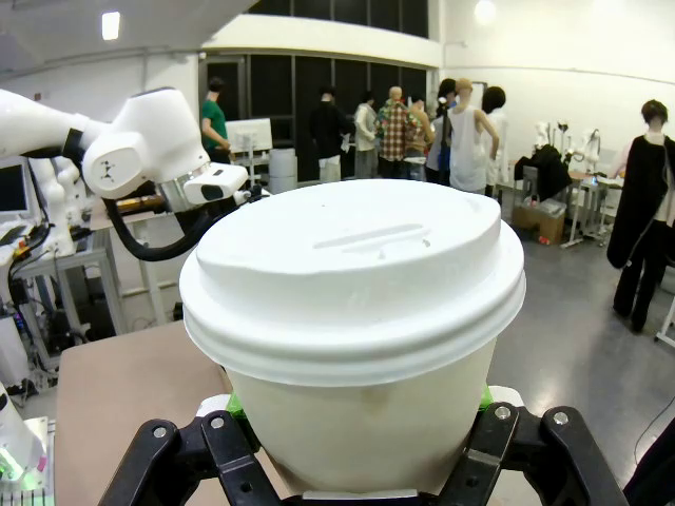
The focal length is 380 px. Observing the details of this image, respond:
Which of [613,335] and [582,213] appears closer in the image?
[613,335]

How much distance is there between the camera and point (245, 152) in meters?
5.04

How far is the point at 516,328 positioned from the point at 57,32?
5414 millimetres

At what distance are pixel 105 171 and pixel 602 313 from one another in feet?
10.77

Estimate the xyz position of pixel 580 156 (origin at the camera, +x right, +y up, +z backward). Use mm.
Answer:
(2940, 1266, -3877)

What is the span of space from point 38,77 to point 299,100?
4.54 metres

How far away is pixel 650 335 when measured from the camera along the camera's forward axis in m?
2.18

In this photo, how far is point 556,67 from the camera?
5050mm

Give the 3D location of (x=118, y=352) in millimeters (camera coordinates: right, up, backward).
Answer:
(-506, -212, -771)

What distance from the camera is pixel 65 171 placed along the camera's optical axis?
2239 millimetres

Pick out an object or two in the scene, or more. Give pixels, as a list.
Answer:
- tall white cup [359,317]

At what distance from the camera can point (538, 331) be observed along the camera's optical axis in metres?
2.39

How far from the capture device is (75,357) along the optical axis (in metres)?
0.74

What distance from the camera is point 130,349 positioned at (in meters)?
0.79

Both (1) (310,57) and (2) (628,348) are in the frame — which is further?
(1) (310,57)

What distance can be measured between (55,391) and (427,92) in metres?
8.10

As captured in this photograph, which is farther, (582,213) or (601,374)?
(582,213)

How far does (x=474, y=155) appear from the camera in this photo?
2.97 metres
